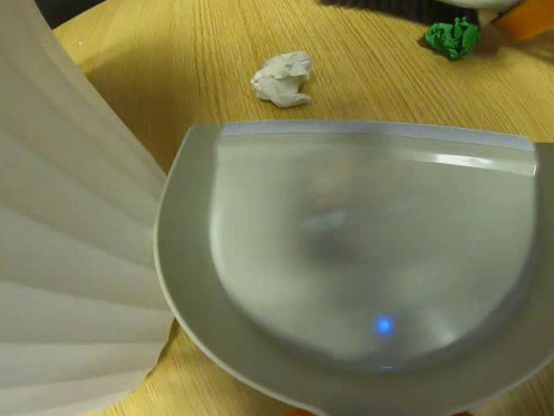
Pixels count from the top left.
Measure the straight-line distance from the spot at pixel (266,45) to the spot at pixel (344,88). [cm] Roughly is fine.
That's roughly 9 centimetres.
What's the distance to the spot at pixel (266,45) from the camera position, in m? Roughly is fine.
Approximately 0.26 metres.
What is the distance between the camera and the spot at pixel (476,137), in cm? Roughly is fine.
The depth is 15 centimetres.
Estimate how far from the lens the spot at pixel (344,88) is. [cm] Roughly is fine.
The camera is 23 centimetres from the spot at pixel (344,88).
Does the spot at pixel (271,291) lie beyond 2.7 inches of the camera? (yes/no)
yes
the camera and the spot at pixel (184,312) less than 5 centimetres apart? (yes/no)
no
